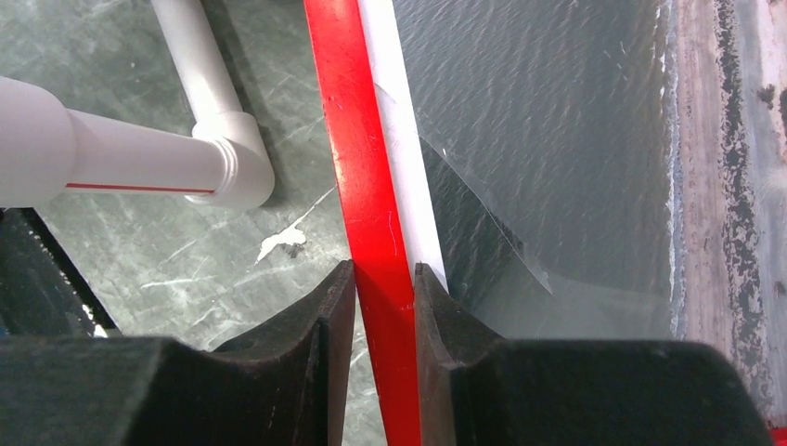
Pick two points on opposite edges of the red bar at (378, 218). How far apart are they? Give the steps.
Actual span ≈ 2.0 cm
Opposite edges: (345, 225), (398, 215)
Span in the image = √((398 − 345)² + (225 − 215)²) = 54 px
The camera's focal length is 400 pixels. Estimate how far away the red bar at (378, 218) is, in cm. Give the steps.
Depth = focal length × actual span ÷ span in the image = 400 × 2.0 ÷ 54 = 14.8 cm
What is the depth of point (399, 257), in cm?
14.4
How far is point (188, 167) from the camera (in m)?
0.16
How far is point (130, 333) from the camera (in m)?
0.25
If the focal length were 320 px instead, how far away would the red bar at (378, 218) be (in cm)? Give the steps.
Depth = focal length × actual span ÷ span in the image = 320 × 2.0 ÷ 54 = 11.9 cm
